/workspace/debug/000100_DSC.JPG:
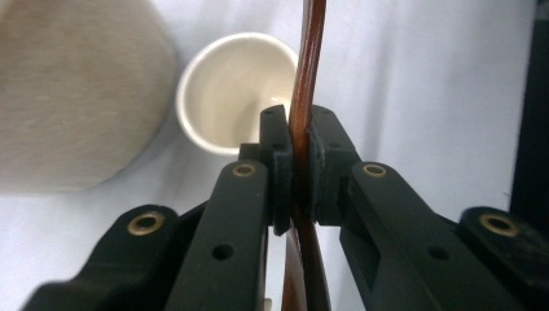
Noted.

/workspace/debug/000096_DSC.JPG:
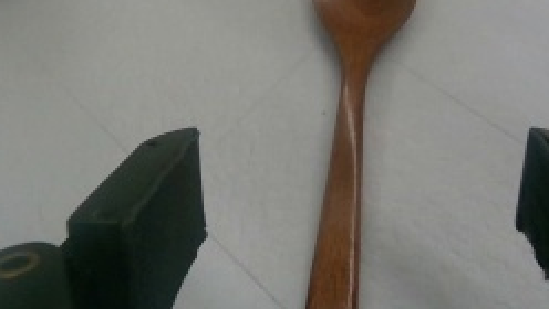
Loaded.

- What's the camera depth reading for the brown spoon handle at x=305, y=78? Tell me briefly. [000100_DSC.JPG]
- 9.9 centimeters, roughly.
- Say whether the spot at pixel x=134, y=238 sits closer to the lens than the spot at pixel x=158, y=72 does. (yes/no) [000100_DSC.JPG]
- yes
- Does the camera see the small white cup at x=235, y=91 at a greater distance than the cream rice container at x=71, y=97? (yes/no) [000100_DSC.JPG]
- yes
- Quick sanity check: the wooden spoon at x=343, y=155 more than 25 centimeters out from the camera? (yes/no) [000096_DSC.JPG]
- no
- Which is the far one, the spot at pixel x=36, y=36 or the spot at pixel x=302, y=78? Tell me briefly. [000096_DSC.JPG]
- Looks like the spot at pixel x=36, y=36.
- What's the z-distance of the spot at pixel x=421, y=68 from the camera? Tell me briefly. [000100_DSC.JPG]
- Close to 18.5 centimeters.
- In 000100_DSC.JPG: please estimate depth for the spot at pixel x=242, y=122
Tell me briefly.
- Somewhere near 19.6 centimeters.
